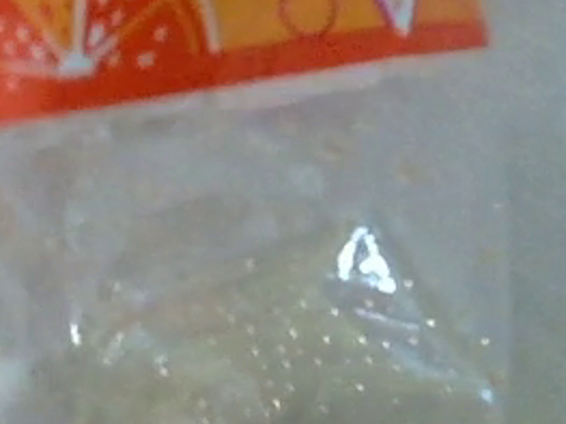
The surface at (50, 149) sits 2.3 inches from the camera.
Of the surface at (504, 37) and the surface at (196, 168), the one farther from the camera is the surface at (504, 37).
A straight line from the surface at (328, 328) to the surface at (427, 379) would be 0.4 inches long.
The surface at (50, 149) and the surface at (196, 168) are 0.4 inches apart.
The straight-line distance between the surface at (360, 259) and the surface at (504, 37) is 1.5 inches.
From the viewpoint of this photo, the surface at (82, 257) is 2.3 inches away.
Relative to the camera, the surface at (360, 259) sits at a depth of 2.7 inches.
From where the picture was taken, the surface at (328, 328) is about 2.6 inches away.
